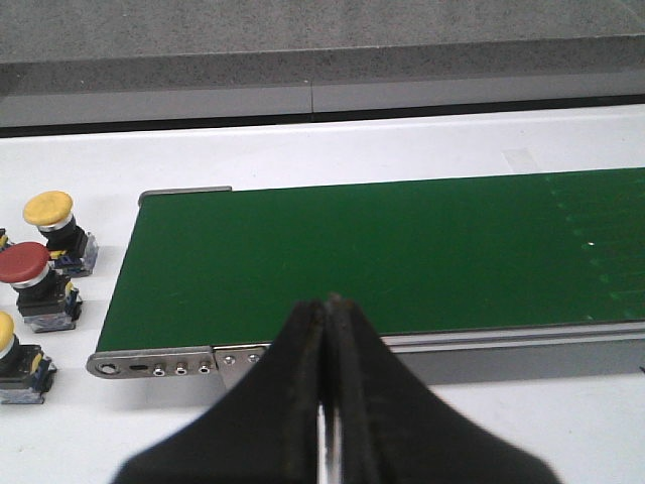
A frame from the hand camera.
### Distance of the spot at (544,90) from the lens?
59.6 cm.

### Distance of the spot at (475,134) from the lens?
58.6 cm.

### Distance of the spot at (326,114) from the lens?
61.2 cm.

### Distance of the spot at (175,247) from the lens?
38.2 cm.

### Distance of the spot at (320,16) from the lens?
59.9 cm.

### Distance of the spot at (126,316) from the lens?
33.9 cm.

### Where along the depth axis is the spot at (274,81), counting from the camera?
57.1 cm.

